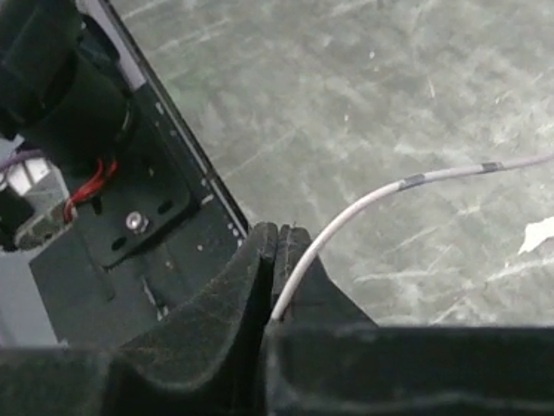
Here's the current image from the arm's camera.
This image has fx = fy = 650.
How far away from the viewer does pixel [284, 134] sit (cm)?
about 38.6 centimeters
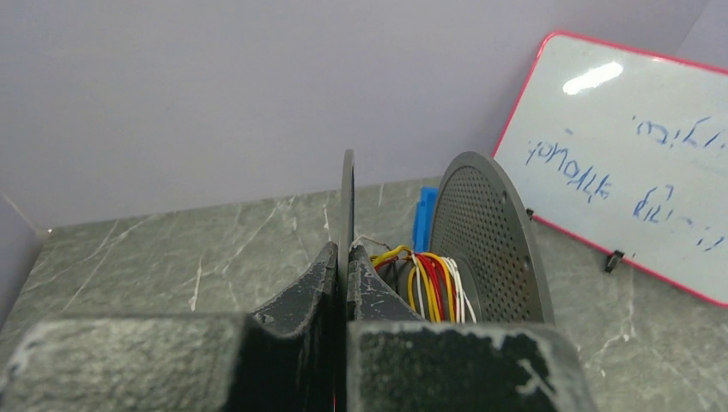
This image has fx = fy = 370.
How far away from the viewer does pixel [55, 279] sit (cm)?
about 60.5 centimeters
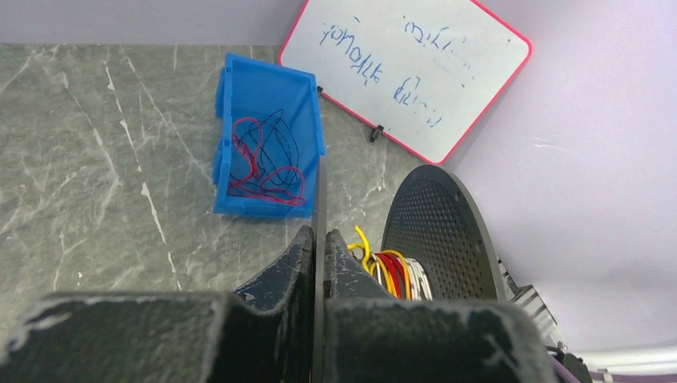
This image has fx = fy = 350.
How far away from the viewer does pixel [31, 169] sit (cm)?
about 44.8 centimeters
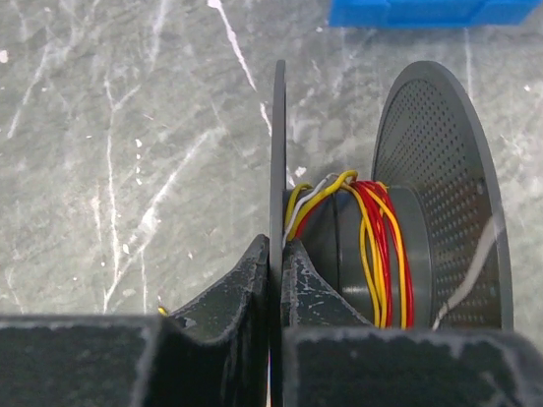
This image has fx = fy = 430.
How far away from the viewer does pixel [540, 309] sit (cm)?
about 31.2 centimeters
